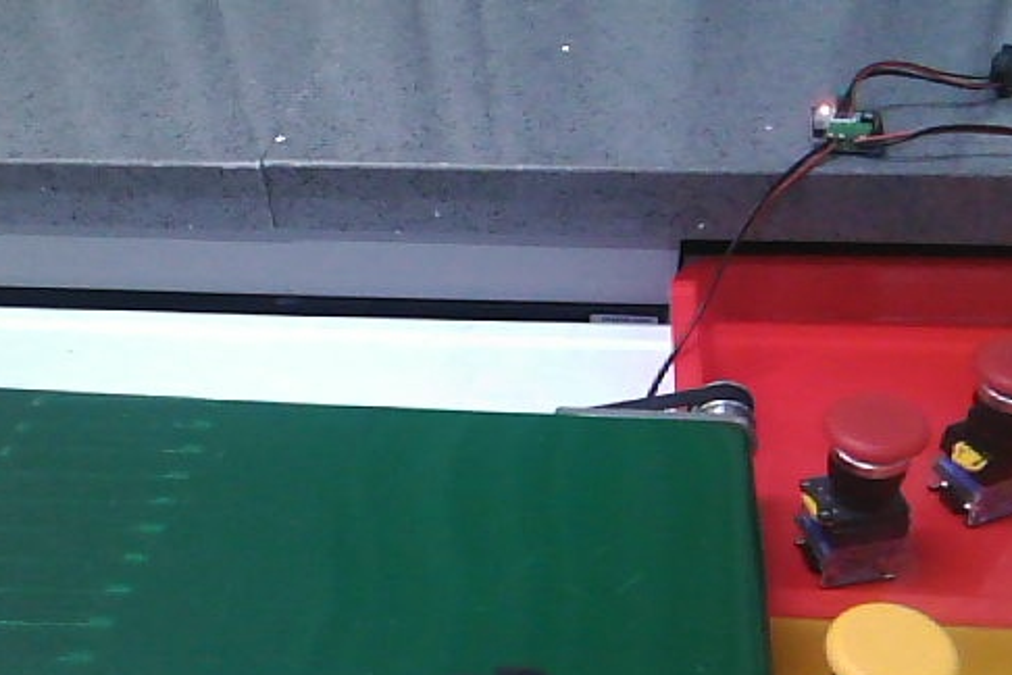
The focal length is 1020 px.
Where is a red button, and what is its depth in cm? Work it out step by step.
Position in the image: (879, 428)
Edge pixels: (825, 430), (927, 430)
Apparent span = 927 - 825 = 102 px
Real span: about 3.6 cm
Distance = focal length * real span / apparent span = 1020 * 3.6 / 102 = 36.0 cm
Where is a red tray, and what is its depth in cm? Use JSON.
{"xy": [811, 332], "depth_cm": 56.8}
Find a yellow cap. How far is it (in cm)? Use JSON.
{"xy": [894, 657], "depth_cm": 31.0}
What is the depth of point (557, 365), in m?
0.565
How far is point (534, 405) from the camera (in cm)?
54.0
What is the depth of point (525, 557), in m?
0.358
